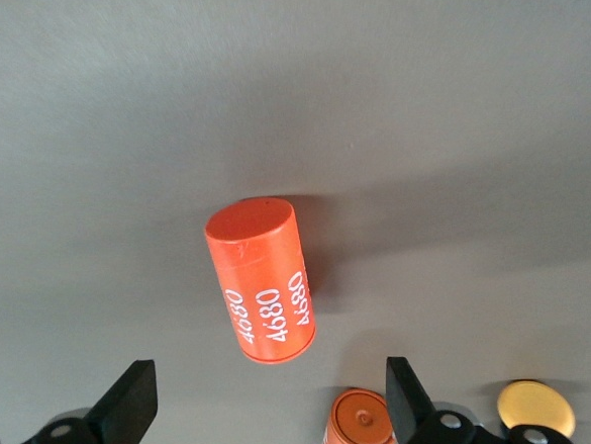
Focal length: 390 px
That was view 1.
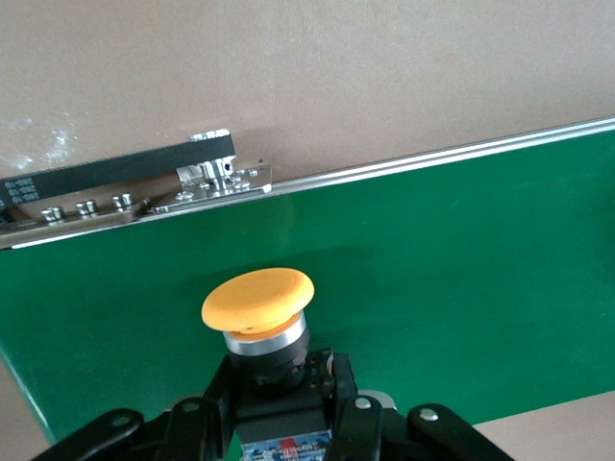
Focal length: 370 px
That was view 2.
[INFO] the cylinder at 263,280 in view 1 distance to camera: 19.0 cm
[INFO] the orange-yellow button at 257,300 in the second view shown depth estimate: 12.0 cm
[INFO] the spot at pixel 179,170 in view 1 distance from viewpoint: 21.7 cm
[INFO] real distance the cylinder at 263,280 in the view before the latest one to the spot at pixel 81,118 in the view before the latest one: 13.3 cm
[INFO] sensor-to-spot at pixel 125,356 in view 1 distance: 30.4 cm
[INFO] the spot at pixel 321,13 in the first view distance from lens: 16.6 cm
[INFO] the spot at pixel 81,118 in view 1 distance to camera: 21.1 cm
